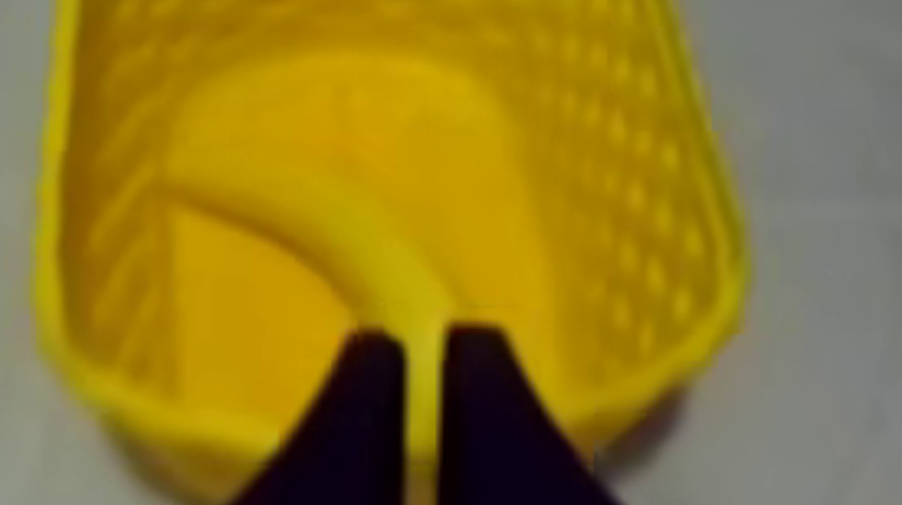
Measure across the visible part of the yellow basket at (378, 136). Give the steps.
Physical span ≈ 18.0 cm
Edges: (41, 180), (726, 180)
Span in pixels = 726 - 41 = 685 px
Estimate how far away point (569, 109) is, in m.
0.436
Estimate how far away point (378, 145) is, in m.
0.458
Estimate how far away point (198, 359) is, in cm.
39.7
